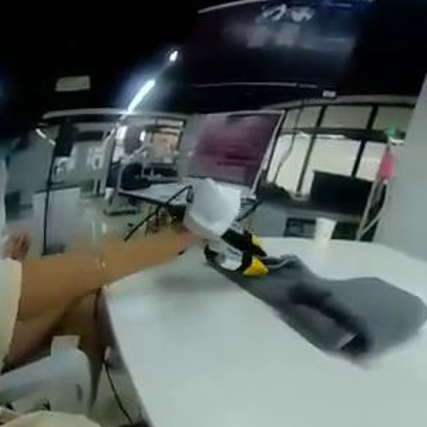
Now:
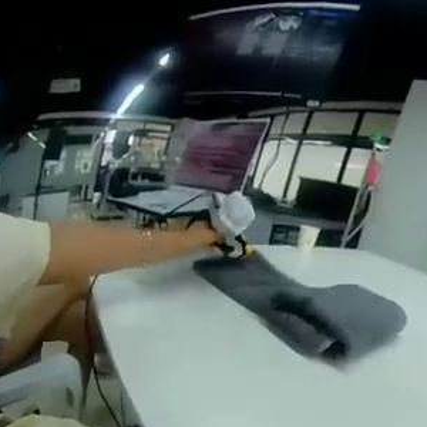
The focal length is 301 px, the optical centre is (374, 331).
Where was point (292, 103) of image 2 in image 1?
[307, 95]
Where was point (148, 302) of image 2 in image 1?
[161, 295]
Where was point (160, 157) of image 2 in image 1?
[172, 152]
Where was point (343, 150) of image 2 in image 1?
[357, 144]
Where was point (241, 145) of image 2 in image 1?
[255, 137]
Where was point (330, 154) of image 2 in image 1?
[344, 148]
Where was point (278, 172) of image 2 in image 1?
[292, 166]
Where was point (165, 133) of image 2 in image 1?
[177, 128]
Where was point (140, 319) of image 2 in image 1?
[152, 313]
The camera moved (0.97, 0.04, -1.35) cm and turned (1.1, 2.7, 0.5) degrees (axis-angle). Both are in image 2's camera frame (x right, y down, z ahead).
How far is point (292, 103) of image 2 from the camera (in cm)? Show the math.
In image 1: (307, 95)
Lens distortion: too large to triangulate
Estimated depth ≈ 56.8 cm
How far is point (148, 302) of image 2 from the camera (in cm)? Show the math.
In image 1: (161, 295)
Lens distortion: too large to triangulate
Estimated depth ≈ 36.7 cm
